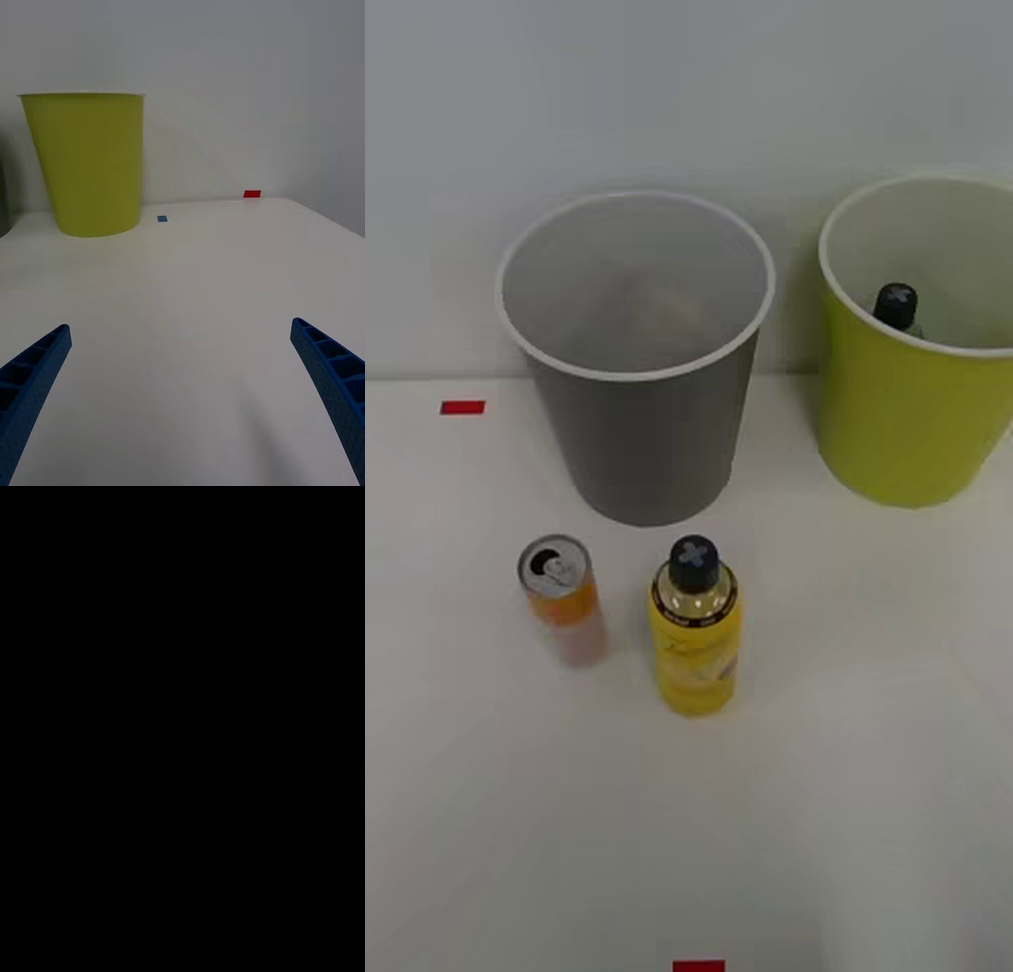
In the depth comparison of the spot at <301, 439> and the light green bin at <87, 166>, the closer one is the spot at <301, 439>.
Looking through the camera, the spot at <329, 121> is about sixty-seven centimetres away.
Between the light green bin at <87, 166> and the spot at <329, 121>, the distance is fifty-five centimetres.
The z-distance from the camera to the spot at <268, 410> is twenty-two centimetres.
Seen from the camera, the spot at <352, 43> lies at a depth of sixty centimetres.
